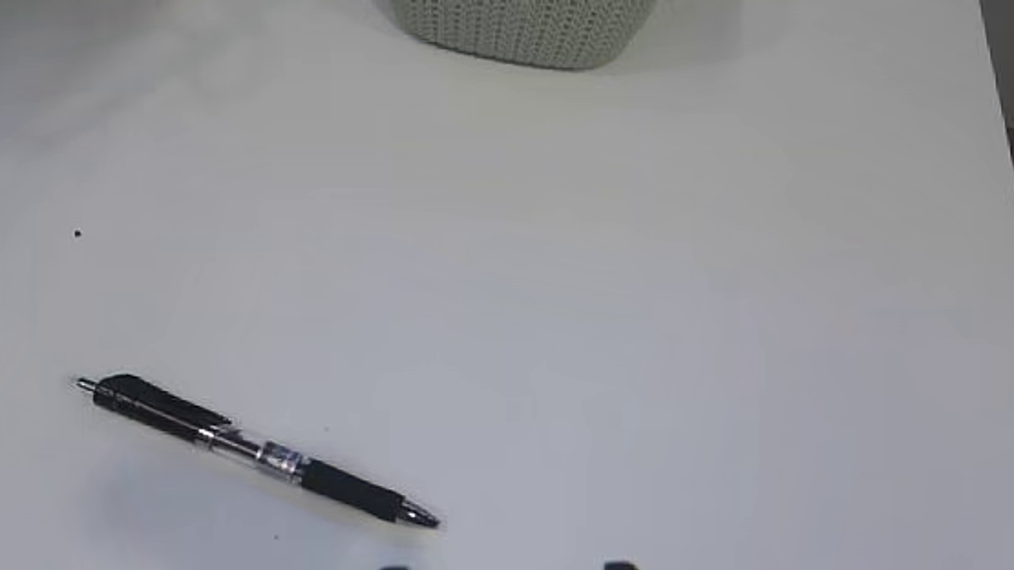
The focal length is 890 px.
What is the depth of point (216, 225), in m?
0.387
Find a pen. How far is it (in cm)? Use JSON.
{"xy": [126, 393], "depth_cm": 33.9}
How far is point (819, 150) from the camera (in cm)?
45.9
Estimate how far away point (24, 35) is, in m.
0.417
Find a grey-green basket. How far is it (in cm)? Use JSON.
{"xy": [569, 35], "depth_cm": 43.0}
